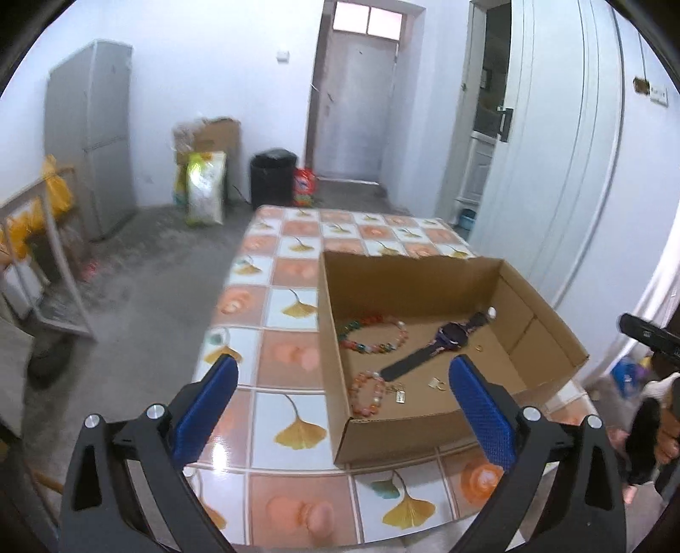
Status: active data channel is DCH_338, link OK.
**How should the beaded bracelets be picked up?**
Gently, without pulling on the string.

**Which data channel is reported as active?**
DCH_338

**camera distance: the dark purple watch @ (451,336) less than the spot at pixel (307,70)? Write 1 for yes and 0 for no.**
1

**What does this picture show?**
A gripper with blue pads is in front of an open cardboard box holding a watch, beaded bracelets and small trinkets, on a table with a leaf-patterned tile design in a room with a concrete floor.

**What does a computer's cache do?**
Keeps often-used data ready for quick access.

